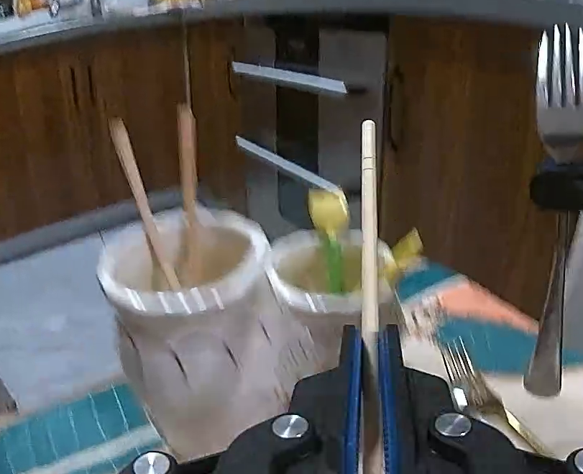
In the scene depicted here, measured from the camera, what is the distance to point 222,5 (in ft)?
3.674

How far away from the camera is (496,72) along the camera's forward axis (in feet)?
1.739

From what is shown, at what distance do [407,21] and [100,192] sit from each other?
130.3cm

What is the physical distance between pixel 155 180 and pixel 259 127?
67.3 cm

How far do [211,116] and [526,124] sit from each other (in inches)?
44.13

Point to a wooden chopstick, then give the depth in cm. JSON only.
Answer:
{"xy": [369, 223], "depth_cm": 15.2}

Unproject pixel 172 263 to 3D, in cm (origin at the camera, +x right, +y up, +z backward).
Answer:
(-6.6, -1.4, -23.8)

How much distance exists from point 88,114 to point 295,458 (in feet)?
5.239

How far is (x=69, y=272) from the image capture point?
1.382m

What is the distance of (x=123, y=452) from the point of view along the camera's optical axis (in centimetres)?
24.6

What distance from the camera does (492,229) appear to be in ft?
2.036

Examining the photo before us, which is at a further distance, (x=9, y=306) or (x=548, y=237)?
(x=9, y=306)

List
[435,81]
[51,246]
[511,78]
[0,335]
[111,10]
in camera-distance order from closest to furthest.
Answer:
[511,78] < [435,81] < [0,335] < [51,246] < [111,10]

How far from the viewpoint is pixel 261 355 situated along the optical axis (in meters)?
0.201

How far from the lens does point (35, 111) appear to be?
1.298 meters

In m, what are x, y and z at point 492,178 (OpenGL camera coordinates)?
(0.290, 0.086, -0.593)

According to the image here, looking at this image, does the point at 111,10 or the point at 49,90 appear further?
the point at 111,10

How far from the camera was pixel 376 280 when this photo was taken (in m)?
0.140
